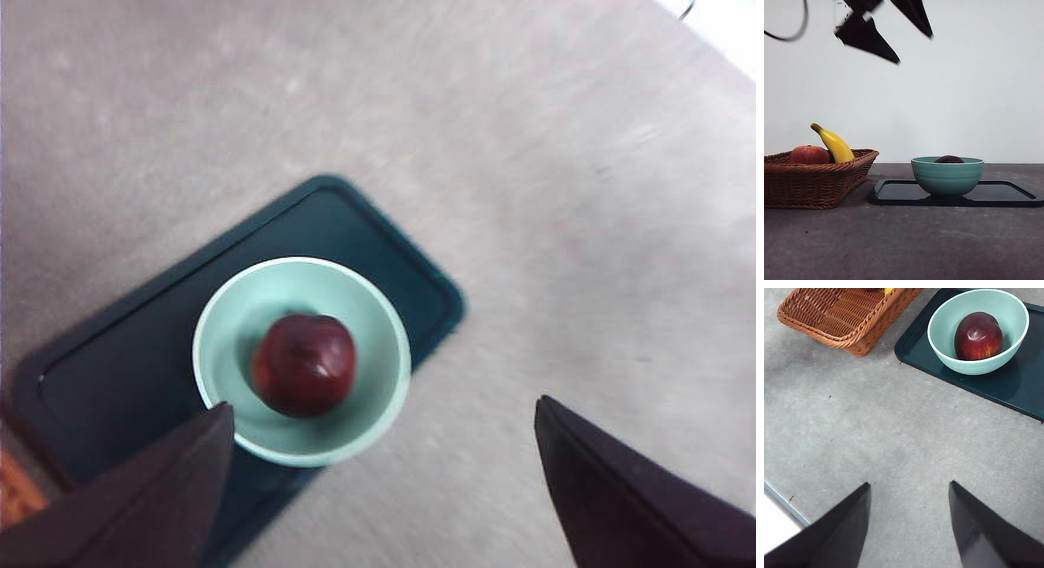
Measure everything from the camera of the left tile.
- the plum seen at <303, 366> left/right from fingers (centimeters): left by 4.8
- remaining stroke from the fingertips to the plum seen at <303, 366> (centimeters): 16.3
